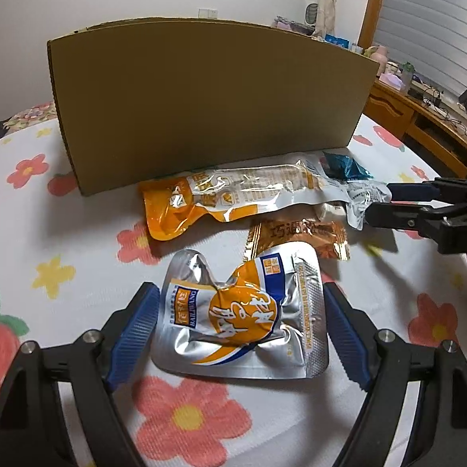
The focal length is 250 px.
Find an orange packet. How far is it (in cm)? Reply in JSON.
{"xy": [327, 238], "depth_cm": 15.0}
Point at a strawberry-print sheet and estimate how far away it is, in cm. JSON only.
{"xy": [33, 259], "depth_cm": 11.9}
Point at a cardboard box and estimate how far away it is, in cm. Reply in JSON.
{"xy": [152, 98], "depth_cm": 13.7}
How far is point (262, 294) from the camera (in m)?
0.103
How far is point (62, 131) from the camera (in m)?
0.119
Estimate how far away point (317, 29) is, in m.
1.509
